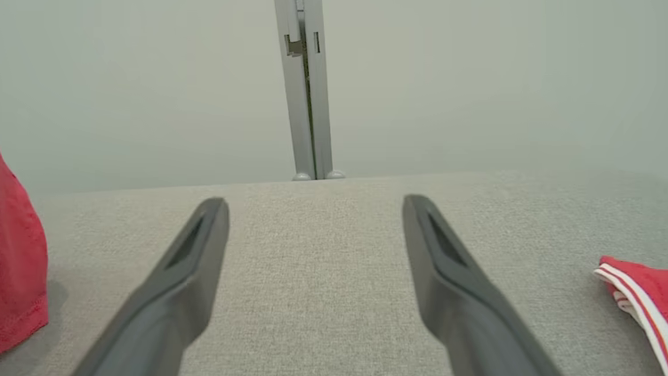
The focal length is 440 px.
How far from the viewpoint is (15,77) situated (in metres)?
0.78

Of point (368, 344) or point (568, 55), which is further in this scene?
point (568, 55)

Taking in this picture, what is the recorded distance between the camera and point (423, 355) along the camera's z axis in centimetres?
29.4

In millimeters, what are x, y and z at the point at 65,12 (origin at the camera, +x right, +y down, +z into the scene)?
(-470, -307, 723)

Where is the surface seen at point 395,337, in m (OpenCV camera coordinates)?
(0.042, 0.102, 0.308)

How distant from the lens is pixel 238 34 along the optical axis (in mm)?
739

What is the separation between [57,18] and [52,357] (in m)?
0.66

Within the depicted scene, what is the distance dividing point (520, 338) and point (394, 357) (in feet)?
0.78

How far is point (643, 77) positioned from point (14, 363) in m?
0.92

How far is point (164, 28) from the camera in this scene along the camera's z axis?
0.73 meters

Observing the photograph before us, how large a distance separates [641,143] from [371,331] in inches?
28.74

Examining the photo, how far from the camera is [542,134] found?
803 millimetres

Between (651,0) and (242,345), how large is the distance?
0.78 metres

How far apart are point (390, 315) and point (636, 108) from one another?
688mm

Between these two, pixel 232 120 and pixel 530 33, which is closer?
pixel 530 33

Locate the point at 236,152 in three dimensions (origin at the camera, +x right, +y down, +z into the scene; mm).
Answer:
(-189, -68, 841)

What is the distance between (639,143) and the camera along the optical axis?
80.1 cm

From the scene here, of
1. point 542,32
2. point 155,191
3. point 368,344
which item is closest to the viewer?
point 368,344

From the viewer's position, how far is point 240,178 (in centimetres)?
86.6

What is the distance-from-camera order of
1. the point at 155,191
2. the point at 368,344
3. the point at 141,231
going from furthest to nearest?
the point at 155,191 > the point at 141,231 > the point at 368,344

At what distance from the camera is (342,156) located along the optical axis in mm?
839

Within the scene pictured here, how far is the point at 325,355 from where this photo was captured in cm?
29.8

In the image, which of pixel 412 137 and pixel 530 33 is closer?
pixel 530 33
